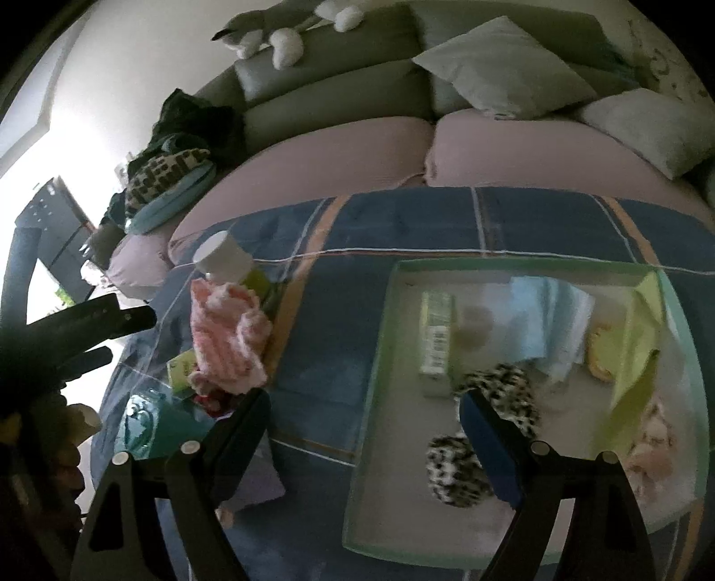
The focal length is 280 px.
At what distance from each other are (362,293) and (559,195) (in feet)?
1.040

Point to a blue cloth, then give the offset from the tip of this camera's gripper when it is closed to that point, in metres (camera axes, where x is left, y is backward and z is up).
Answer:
(549, 322), offset (-0.136, -0.039, 0.032)

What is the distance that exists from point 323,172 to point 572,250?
1.581 feet

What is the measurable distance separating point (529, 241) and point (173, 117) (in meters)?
1.476

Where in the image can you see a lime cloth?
(639, 339)

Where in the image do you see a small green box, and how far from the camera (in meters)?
[435, 339], 0.168 meters

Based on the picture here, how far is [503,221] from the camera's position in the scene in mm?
279

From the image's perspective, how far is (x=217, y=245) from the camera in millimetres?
242

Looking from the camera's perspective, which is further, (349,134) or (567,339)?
(349,134)

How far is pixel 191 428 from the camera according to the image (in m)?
0.186

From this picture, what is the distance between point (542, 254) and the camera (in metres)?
0.235

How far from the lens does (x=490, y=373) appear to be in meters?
0.165

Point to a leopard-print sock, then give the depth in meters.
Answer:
(514, 397), 0.152 meters

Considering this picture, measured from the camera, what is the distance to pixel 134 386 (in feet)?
0.951

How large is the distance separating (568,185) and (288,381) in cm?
48.2

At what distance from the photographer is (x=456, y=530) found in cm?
13.3

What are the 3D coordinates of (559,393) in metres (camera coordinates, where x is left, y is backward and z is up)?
(-0.144, -0.157, -0.057)

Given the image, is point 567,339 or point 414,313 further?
point 414,313

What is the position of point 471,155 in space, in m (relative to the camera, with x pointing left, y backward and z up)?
(-0.205, -0.423, 0.300)

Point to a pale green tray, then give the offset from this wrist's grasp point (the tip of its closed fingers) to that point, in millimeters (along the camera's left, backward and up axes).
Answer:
(402,439), offset (-28, -52, -52)

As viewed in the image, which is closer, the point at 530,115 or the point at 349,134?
the point at 530,115

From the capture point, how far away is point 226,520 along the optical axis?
162 millimetres
